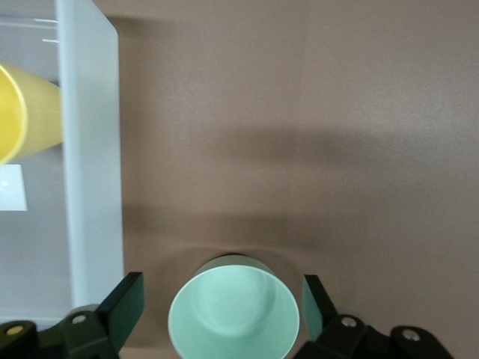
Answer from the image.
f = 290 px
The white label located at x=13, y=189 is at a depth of 27.6 cm.
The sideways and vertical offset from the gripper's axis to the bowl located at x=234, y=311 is 0.2 cm to the right and 8.9 cm down.
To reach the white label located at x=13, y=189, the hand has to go left.
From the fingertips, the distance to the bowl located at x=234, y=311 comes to 16.5 cm.
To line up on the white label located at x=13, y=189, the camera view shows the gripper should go up.
